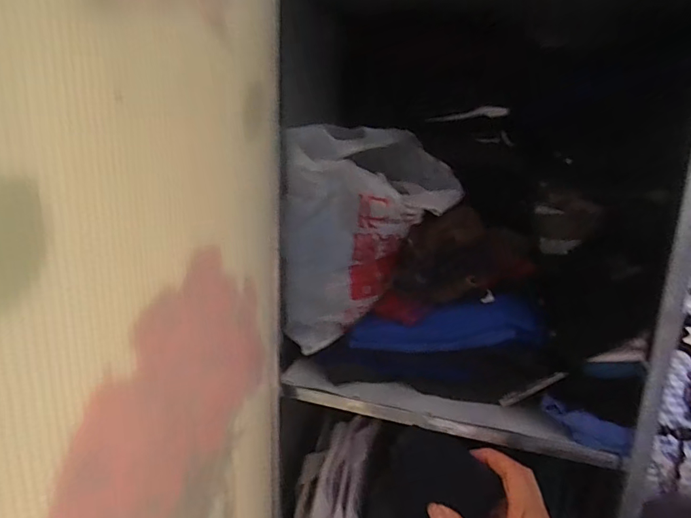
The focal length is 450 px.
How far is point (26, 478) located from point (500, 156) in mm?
695

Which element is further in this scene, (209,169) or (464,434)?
(464,434)

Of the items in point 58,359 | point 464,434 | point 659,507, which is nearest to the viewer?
point 58,359

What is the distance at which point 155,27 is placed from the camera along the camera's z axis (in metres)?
0.271

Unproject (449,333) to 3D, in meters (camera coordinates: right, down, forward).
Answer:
(0.133, 0.096, 0.577)

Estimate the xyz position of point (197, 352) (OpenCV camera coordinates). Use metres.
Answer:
(-0.119, 0.076, 0.362)

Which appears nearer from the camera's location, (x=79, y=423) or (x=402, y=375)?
(x=79, y=423)

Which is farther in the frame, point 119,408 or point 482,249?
point 482,249

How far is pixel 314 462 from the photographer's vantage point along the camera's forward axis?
71.5cm

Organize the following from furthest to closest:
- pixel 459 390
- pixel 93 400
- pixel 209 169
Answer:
pixel 459 390 > pixel 209 169 > pixel 93 400

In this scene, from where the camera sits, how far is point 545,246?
69.6cm

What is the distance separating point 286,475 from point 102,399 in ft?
1.656

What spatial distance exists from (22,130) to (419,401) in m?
0.535

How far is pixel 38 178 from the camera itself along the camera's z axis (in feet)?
0.665

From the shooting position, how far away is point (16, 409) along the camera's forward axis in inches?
7.97

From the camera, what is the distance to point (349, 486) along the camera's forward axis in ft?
2.275

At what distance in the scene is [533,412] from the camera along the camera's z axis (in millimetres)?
540

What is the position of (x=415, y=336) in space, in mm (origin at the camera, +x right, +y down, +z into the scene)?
(92, 102, 589)

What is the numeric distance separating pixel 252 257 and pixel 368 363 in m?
0.254

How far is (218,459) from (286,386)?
202 mm

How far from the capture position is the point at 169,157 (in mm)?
300

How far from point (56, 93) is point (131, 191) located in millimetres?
69

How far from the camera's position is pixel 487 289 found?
591mm
